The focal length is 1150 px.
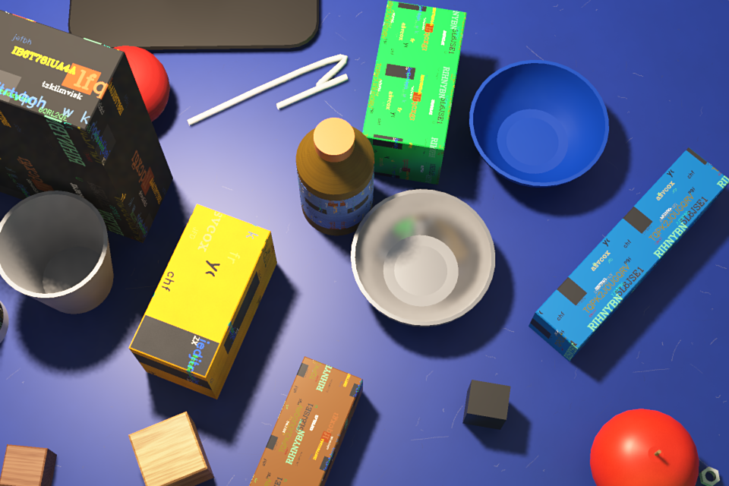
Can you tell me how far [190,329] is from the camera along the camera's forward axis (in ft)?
2.78

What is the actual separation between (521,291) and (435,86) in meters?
0.18

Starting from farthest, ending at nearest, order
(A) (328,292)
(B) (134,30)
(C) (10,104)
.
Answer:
(B) (134,30), (A) (328,292), (C) (10,104)

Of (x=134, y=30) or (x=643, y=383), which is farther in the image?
(x=134, y=30)

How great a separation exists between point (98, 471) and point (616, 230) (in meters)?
0.45

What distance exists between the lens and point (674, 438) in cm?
82.8

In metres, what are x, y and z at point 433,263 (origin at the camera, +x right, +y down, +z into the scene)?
(0.057, 0.017, 0.940)

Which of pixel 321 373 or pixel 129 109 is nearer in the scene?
pixel 129 109

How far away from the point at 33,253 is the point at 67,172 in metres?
0.10

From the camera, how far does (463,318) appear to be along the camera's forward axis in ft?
3.05

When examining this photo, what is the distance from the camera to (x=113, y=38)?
1003 mm

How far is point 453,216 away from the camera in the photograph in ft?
3.07

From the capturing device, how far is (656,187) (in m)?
0.93

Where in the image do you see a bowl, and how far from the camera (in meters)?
[538, 123], 0.984 meters

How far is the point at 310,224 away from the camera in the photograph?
0.96m

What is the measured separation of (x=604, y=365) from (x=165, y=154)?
0.40 m

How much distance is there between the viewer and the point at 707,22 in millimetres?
1023

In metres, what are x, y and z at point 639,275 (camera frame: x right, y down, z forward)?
(0.215, 0.025, 0.900)
